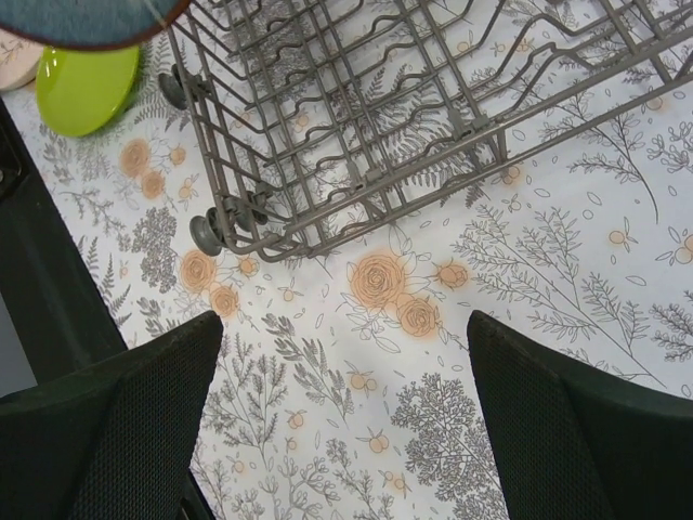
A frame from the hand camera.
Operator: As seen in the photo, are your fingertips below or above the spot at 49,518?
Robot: The fingertips appear above the spot at 49,518 in the photo.
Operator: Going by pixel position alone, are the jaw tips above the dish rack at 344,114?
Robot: No.
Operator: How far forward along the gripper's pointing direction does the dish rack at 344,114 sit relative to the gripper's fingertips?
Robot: Close to 238 millimetres.
